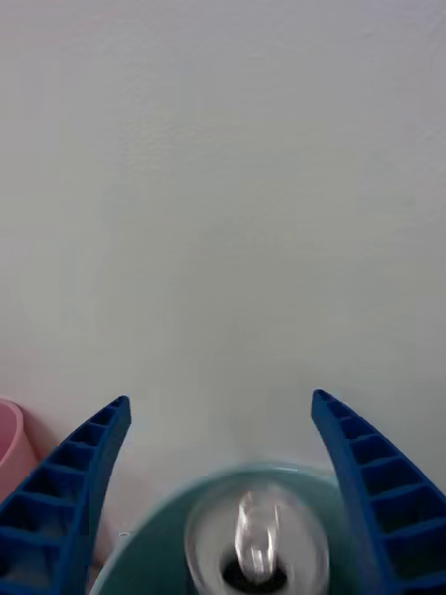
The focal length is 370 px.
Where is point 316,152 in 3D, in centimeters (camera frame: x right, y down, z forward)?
(4.1, -6.2, 15.3)

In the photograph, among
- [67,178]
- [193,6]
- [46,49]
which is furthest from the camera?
[67,178]

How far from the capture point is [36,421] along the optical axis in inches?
13.06

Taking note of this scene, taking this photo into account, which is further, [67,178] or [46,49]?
[67,178]

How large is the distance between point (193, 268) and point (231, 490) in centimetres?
14.0

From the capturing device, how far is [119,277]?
0.22 m

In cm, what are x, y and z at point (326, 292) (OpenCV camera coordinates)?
(5.2, -0.4, 17.7)

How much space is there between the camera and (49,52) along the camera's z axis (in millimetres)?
180

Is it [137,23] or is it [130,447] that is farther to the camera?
[130,447]

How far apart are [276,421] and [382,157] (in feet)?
0.51

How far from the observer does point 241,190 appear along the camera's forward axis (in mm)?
173

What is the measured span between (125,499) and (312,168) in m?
0.32

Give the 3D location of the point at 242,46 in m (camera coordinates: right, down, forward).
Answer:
(0.009, -0.104, 0.148)

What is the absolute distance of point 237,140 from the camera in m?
0.16

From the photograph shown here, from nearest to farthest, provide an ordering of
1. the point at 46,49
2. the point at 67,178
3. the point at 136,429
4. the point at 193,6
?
the point at 193,6, the point at 46,49, the point at 67,178, the point at 136,429

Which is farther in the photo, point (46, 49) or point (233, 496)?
point (233, 496)

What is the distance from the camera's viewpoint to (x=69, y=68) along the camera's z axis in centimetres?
18.0

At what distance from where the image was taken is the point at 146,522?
20.6 centimetres

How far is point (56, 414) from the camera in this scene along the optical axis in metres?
0.32

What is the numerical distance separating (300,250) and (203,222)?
5.1 cm

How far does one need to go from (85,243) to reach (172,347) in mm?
84

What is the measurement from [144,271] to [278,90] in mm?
117

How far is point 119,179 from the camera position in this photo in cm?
19.6
